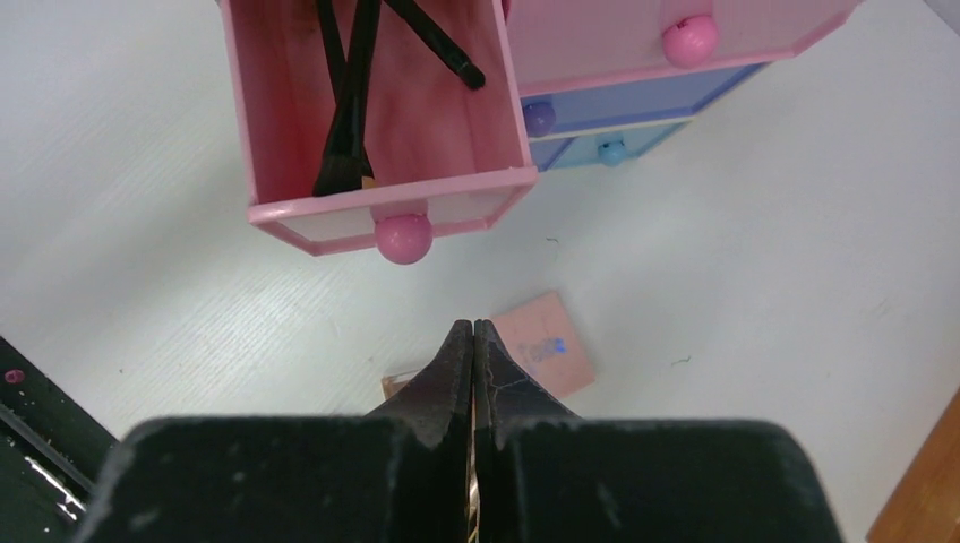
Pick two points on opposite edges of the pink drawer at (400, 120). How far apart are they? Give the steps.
Actual span ≈ 6.9 cm
Edge pixels: (241, 141), (519, 105)
Span in the image = sqrt((519 - 241)^2 + (141 - 105)^2) = 280 px
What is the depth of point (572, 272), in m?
0.370
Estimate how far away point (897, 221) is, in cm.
40.4
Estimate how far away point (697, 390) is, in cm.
37.2
